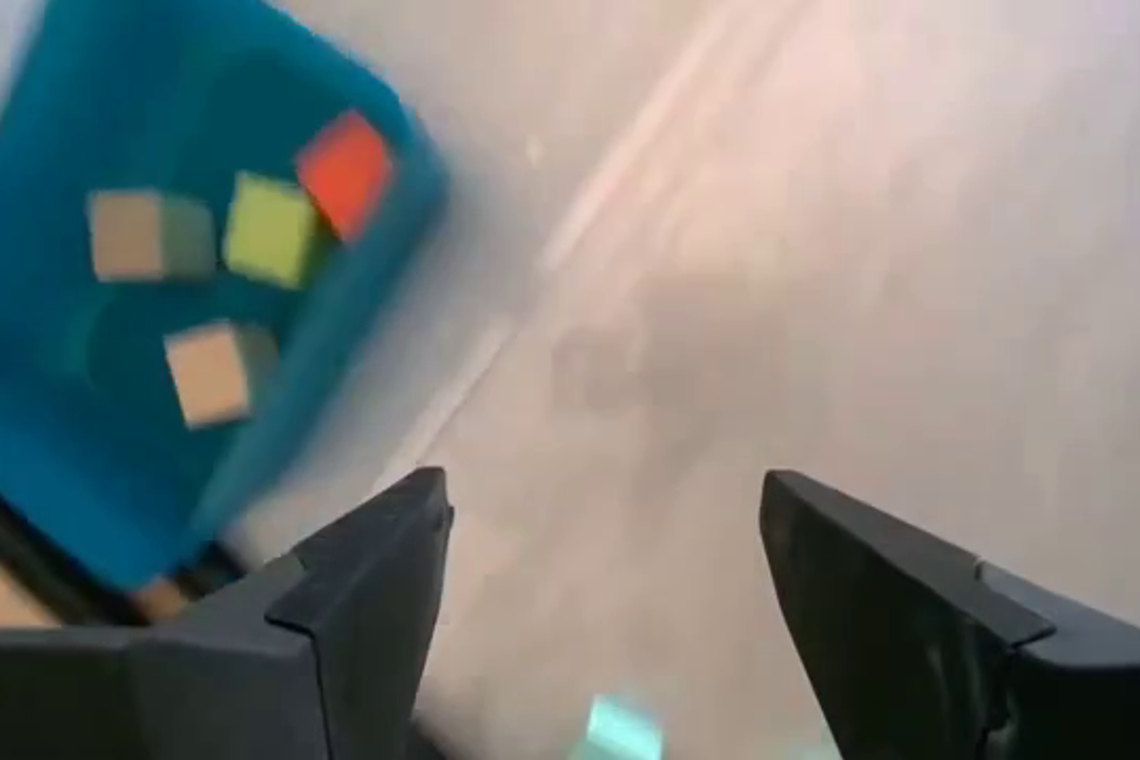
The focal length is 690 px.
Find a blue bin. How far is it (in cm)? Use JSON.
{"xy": [176, 93], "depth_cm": 25.7}
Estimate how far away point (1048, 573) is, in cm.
22.5
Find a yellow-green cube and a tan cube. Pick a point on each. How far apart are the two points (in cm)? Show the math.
Yellow-green cube: at (271, 220), depth ≈ 23.0 cm
Tan cube: at (153, 243), depth ≈ 24.3 cm
Gap in the image plane ≈ 4.8 cm
Depth gap = 24.3 − 23.0 = 1.3 cm
Distance = √(gap in the image plane² + depth gap²) = √(4.8² + 1.3²) = 5.0 cm
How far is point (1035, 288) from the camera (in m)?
0.218
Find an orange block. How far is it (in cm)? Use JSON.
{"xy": [345, 157], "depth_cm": 22.0}
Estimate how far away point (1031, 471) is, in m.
0.223
